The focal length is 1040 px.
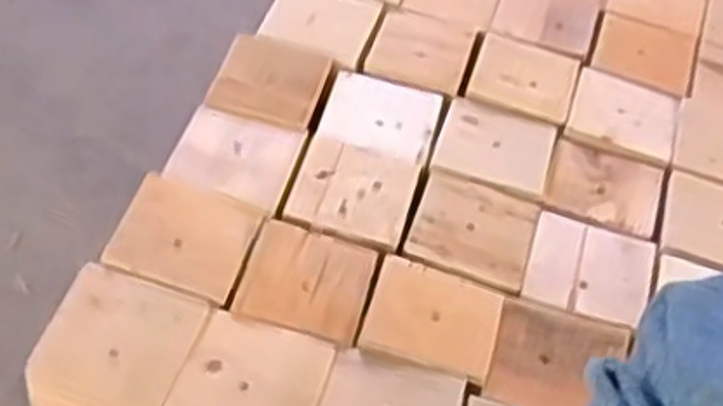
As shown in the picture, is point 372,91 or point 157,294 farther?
point 372,91

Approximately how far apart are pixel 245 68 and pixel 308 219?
17.2 cm

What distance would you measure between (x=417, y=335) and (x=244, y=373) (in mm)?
123

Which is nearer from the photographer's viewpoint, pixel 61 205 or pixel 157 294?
pixel 157 294

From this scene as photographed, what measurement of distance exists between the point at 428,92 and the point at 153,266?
304mm

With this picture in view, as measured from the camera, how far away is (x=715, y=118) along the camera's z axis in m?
0.933

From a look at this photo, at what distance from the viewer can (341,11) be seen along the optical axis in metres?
0.968

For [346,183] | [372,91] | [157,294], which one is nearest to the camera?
[157,294]

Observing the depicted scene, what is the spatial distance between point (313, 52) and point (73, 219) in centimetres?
32.6

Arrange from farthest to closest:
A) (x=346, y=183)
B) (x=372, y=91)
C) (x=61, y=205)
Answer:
(x=61, y=205)
(x=372, y=91)
(x=346, y=183)

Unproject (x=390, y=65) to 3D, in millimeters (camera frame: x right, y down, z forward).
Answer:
(25, -122, 933)

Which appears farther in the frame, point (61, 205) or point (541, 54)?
point (61, 205)

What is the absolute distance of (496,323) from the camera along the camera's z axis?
73.8cm

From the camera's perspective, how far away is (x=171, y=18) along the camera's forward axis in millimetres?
1290

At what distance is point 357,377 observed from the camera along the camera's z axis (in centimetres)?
69.8

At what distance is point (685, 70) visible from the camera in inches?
38.42

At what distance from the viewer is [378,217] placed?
805 millimetres

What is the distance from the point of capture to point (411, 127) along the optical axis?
881mm

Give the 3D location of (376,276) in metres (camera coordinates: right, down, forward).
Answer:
(0.011, 0.054, 0.766)

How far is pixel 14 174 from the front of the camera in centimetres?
108.4

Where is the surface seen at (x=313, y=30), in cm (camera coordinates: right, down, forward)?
(-4.3, -15.4, 94.1)

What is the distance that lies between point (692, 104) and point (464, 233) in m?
0.285

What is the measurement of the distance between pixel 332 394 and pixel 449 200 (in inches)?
8.31
